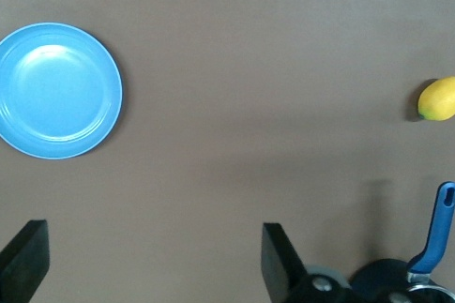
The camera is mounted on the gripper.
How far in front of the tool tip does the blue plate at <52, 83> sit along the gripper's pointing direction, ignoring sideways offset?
around 38.0cm

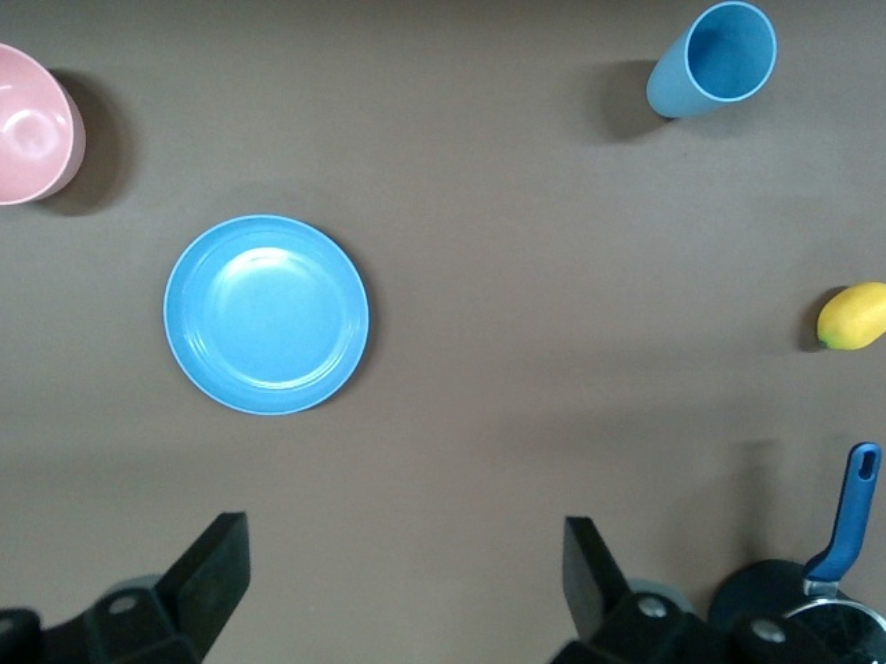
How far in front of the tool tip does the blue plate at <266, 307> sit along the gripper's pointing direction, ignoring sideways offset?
around 38.4cm

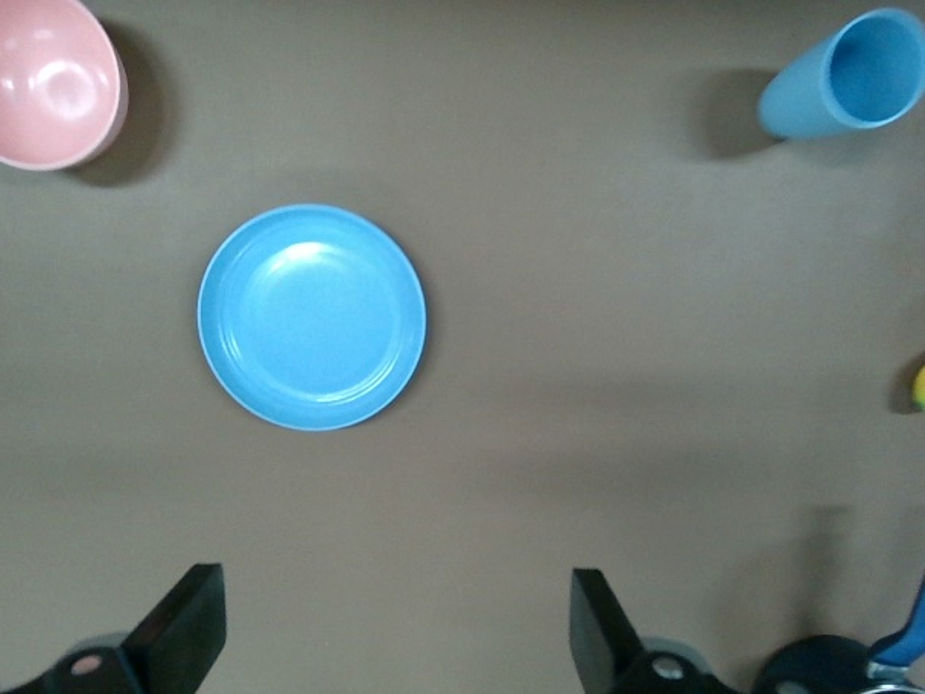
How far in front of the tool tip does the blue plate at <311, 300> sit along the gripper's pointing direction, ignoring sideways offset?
around 37.7cm

